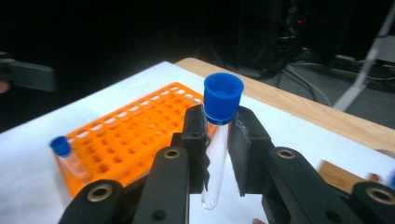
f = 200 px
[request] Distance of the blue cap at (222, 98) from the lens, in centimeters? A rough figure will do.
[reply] Roughly 7cm from the viewpoint.
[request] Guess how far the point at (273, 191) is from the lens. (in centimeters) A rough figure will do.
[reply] Somewhere near 7cm.
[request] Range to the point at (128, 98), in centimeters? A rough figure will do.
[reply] 47cm from the camera.
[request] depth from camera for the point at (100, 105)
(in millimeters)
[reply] 462mm.
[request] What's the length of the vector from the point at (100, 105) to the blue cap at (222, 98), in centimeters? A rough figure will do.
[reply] I get 46cm.
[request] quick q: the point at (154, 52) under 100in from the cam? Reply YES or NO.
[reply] YES.
